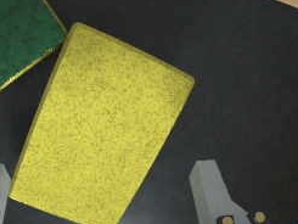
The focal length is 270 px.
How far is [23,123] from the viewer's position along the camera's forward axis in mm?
140

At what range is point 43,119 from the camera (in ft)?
0.363

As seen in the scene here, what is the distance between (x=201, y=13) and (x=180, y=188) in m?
0.110

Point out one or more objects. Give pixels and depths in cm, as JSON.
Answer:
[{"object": "sponge", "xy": [97, 128], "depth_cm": 11.7}]

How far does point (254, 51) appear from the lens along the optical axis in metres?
0.160

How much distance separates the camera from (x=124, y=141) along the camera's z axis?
4.79 inches

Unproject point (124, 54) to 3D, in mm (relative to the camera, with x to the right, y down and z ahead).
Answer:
(-10, -25, 112)

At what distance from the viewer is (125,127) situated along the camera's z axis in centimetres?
12.0

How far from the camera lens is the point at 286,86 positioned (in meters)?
0.172

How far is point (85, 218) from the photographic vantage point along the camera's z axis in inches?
5.06

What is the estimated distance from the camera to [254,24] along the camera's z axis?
15.5 centimetres

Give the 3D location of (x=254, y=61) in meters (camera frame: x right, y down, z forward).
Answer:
(0.069, -0.032, 0.161)
